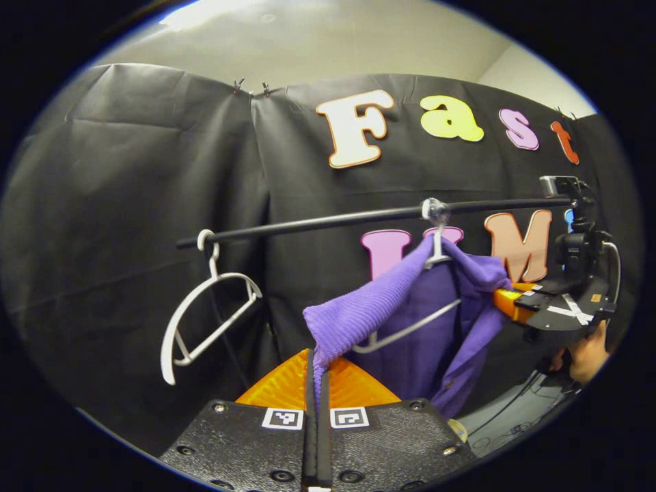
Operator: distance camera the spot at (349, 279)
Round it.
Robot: 66 centimeters
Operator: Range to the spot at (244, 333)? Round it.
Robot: 57 centimeters
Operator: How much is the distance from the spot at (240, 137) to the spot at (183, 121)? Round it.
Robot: 23 centimeters
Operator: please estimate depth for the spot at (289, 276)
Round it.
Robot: 66 centimeters
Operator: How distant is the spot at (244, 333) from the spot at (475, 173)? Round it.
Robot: 90 centimeters
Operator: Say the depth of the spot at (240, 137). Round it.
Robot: 62 centimeters
